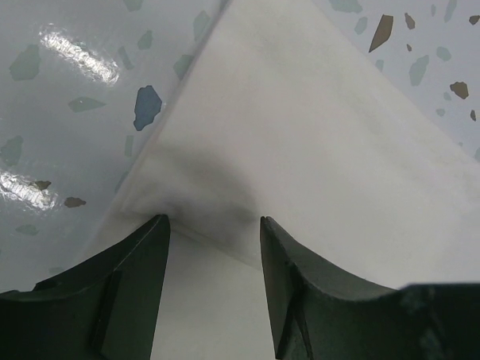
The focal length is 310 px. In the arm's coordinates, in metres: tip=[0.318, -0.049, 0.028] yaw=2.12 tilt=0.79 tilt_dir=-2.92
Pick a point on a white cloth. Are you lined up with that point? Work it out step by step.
White cloth: pixel (286, 129)
Where the gripper would land, going straight down: (204, 214)
Gap right in the picture ≈ 0.047 m
Gap up in the picture ≈ 0.046 m
Picture right, in the arm's axes = (cos(yaw), sin(yaw)) = (cos(2.12), sin(2.12)) = (-0.522, 0.853)
Picture up, in the arm's axes = (-sin(yaw), cos(yaw)) = (-0.853, -0.522)
Move = gap right · picture right + gap up · picture up = 0.047 · (-0.522, 0.853) + 0.046 · (-0.853, -0.522) = (-0.064, 0.016) m
Goal = tip + move = (0.318, -0.049) + (-0.064, 0.016) = (0.254, -0.033) m
Distance to move = √((-0.064)² + 0.016²) = 0.066 m
Lined up (within 0.02 m)? 0.066 ≥ 0.02, so no
